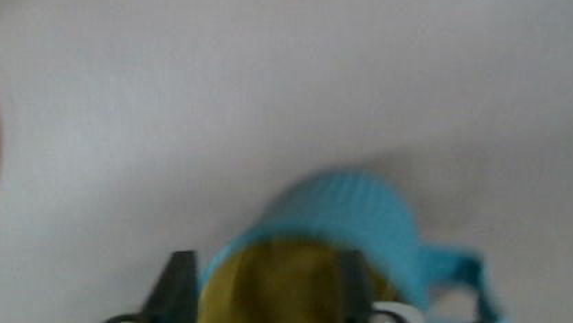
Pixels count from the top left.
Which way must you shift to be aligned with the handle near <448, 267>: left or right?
Right

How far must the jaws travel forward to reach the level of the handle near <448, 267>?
8.0 centimeters

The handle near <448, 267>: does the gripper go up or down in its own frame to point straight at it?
Down

